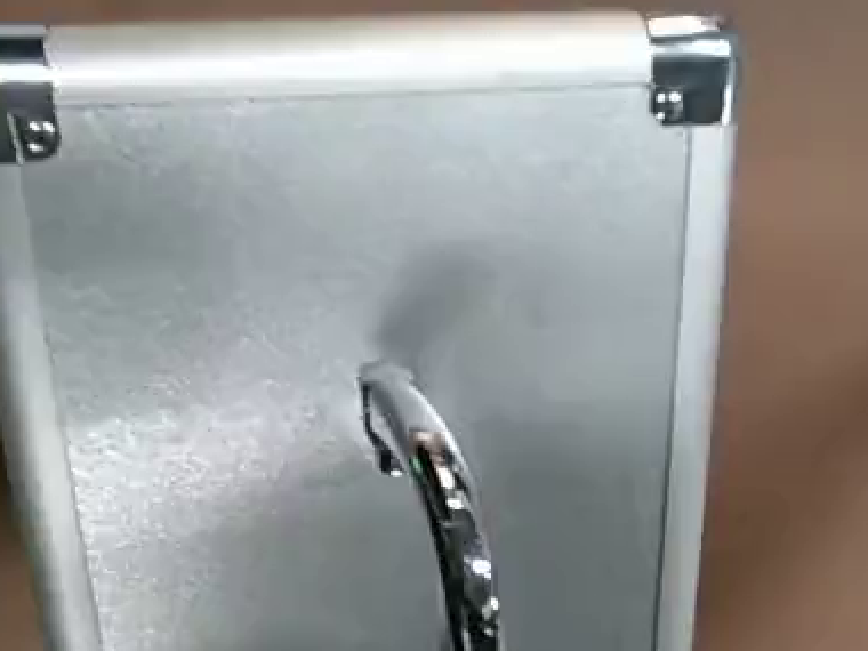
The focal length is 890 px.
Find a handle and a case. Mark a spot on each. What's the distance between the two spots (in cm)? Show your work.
Handle: pixel (410, 439), depth ≈ 16.4 cm
Case: pixel (355, 298), depth ≈ 17.6 cm
Difference across the image ≈ 3.0 cm
Depth difference = 17.6 − 16.4 = 1.2 cm
Straight-line distance = √(difference across the image² + depth difference²) = √(3.0² + 1.2²) = 3.2 cm
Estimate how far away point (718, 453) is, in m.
0.387
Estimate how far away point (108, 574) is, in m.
0.186
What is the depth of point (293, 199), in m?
0.169
